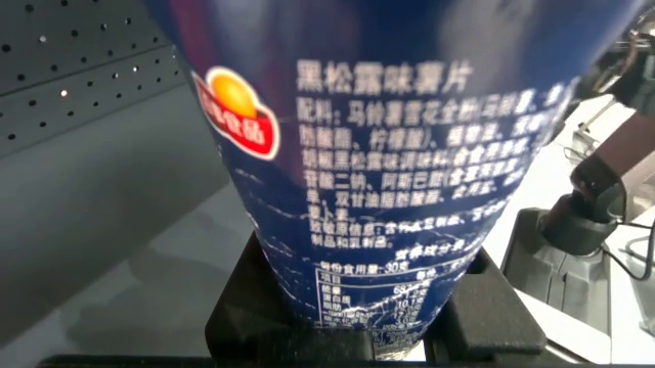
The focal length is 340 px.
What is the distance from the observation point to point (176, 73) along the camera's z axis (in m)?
0.406

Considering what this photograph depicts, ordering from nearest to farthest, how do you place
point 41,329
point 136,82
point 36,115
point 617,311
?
1. point 41,329
2. point 36,115
3. point 136,82
4. point 617,311

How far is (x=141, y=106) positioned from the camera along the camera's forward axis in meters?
0.378

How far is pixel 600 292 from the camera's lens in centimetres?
48.0

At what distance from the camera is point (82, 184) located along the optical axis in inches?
11.65

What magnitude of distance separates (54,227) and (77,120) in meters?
0.123

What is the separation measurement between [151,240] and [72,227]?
6.2cm

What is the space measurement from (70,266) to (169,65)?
24.6 centimetres

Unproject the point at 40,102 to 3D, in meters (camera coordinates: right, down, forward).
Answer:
(-0.255, -0.075, 0.294)

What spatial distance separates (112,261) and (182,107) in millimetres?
202

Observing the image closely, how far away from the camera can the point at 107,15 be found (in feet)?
0.986

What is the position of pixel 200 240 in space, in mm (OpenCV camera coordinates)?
(-112, 46, 291)

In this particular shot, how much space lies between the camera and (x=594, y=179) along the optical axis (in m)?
0.452

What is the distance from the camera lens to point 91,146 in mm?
325

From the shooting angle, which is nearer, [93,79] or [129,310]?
[129,310]

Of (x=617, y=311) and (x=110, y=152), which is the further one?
(x=617, y=311)

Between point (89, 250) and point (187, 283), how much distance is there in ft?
0.263

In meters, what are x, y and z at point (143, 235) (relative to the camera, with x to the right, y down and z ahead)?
(-0.156, 0.041, 0.280)

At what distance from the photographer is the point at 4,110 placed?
0.899 ft

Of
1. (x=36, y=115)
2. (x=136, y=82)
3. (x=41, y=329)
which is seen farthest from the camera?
(x=136, y=82)

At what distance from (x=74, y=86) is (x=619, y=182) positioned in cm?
62.3

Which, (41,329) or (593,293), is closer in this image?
(41,329)

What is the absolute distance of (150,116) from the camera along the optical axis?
37.3 cm
